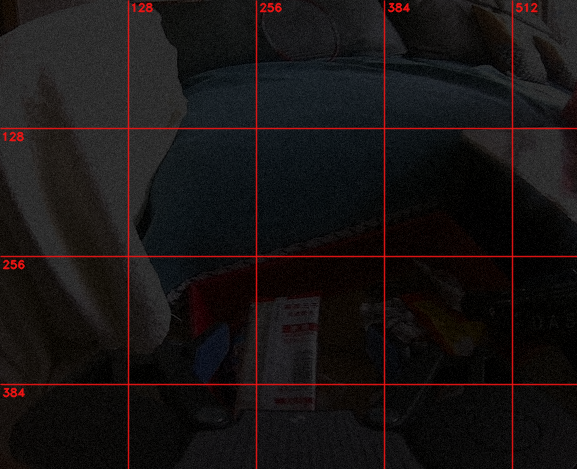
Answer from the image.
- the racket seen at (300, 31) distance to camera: 62 centimetres
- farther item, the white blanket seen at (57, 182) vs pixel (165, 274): pixel (165, 274)
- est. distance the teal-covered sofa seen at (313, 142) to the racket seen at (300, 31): 57 centimetres
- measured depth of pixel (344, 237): 29 centimetres
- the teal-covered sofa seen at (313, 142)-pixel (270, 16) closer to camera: the teal-covered sofa seen at (313, 142)
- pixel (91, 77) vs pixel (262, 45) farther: pixel (262, 45)
